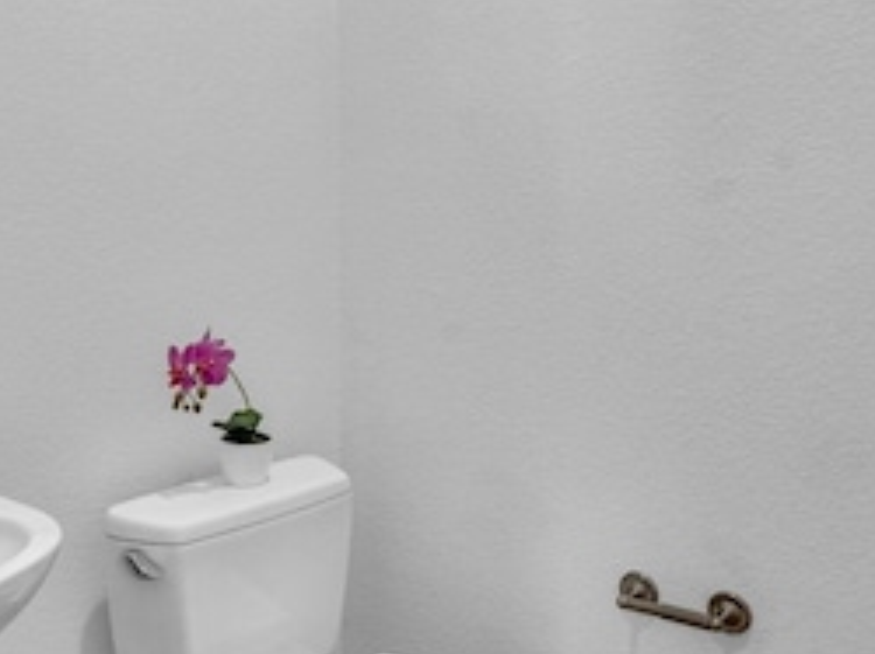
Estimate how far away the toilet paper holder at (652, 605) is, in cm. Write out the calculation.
Edge pixels: (616, 590), (753, 620)
Physical size ≈ 20.6 cm
Apparent size = √((753 − 616)² + (620 − 590)²) = 140 px
Focal length ≈ 940 px
Distance from the camera = focal length × physical size / apparent size = 940 × 20.6 / 140 = 138.3 cm
